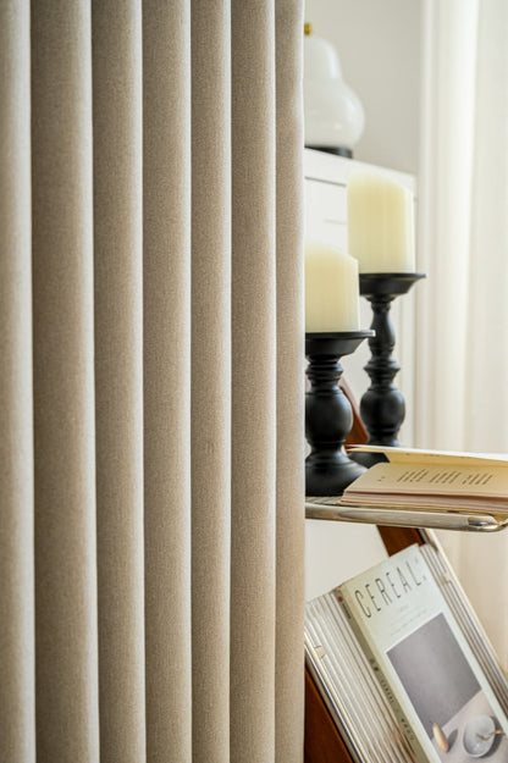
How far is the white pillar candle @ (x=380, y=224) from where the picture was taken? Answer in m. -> About 1.53 m
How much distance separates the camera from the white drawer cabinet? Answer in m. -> About 1.95 m
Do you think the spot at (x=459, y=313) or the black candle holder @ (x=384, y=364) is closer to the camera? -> The black candle holder @ (x=384, y=364)
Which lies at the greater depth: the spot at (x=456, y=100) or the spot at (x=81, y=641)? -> The spot at (x=456, y=100)
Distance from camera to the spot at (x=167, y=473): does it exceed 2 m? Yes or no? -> No
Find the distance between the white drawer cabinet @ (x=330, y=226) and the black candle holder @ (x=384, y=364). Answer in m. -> About 0.42 m
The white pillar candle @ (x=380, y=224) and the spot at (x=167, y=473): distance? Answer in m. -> About 0.47 m
